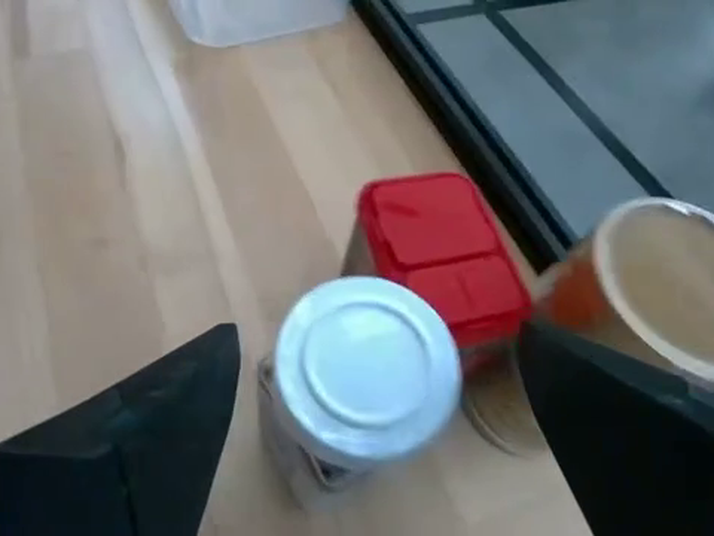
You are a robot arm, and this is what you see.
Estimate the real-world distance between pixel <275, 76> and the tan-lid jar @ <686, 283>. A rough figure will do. Roughly 26cm
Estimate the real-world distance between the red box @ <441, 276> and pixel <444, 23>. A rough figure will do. Roughly 200cm
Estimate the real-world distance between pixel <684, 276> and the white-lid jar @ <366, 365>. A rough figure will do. Roughly 10cm
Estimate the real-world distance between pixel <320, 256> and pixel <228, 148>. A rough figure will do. Roughly 9cm
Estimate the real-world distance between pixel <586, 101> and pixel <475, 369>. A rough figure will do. Roughly 186cm
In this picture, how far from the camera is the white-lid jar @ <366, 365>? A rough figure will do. Roughly 11cm
